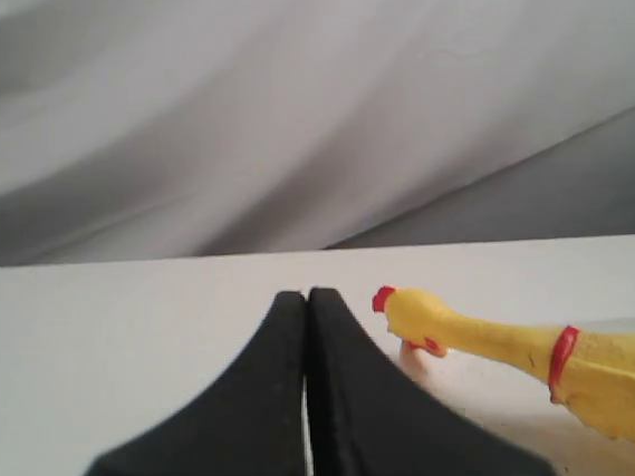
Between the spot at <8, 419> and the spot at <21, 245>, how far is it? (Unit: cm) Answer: 43.7 cm
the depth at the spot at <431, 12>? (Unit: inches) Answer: 29.5 in
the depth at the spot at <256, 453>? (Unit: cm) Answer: 5.9 cm
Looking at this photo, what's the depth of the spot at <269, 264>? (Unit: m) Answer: 0.688 m
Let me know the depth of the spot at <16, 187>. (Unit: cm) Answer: 78.5 cm
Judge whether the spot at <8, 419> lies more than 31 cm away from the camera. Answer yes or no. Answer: yes
